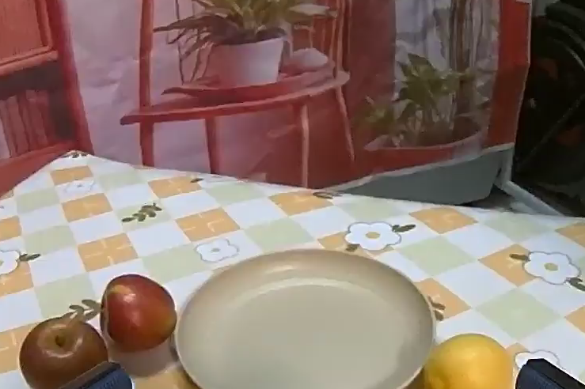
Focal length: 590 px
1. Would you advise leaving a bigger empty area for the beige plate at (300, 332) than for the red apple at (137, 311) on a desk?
yes
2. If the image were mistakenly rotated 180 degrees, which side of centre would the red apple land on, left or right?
right
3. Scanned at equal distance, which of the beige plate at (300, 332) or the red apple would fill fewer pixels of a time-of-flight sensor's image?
the red apple
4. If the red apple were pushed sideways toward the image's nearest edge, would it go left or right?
left
